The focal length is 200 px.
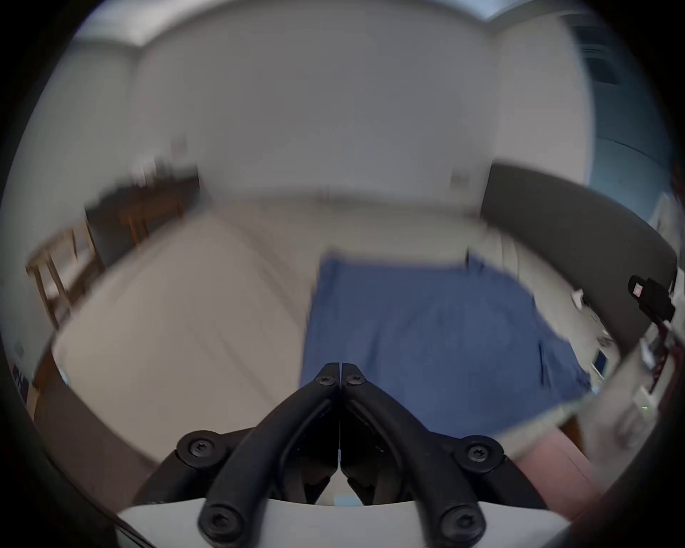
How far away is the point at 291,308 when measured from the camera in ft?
1.35

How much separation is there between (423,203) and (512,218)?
2.238 ft

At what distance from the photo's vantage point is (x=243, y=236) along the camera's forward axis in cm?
71.1

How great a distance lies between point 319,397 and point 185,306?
0.46m

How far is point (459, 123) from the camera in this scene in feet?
3.47

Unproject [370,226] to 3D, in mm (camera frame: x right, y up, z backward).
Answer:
(120, 217, -875)

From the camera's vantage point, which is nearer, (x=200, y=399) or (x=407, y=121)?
(x=200, y=399)

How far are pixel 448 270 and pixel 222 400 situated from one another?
652mm

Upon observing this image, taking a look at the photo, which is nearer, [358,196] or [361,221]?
[361,221]

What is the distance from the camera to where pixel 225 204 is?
3.691 feet

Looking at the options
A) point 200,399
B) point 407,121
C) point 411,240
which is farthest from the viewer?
point 407,121

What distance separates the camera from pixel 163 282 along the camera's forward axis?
43.2 centimetres

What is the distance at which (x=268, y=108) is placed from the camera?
3.317 ft

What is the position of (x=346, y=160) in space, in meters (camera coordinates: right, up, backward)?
(0.026, 0.786, -1.246)

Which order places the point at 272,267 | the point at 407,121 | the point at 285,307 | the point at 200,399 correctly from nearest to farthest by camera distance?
the point at 200,399 → the point at 285,307 → the point at 272,267 → the point at 407,121

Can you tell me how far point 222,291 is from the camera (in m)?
0.43

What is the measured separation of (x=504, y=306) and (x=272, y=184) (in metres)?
1.49

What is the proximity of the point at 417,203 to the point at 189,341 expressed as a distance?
60.50 inches

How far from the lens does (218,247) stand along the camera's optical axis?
0.63 metres

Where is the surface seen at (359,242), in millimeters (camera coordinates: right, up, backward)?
(58, 118, -718)

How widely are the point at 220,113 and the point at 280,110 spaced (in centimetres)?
47.4

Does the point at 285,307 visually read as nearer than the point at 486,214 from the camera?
Yes

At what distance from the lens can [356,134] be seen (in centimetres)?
115.0
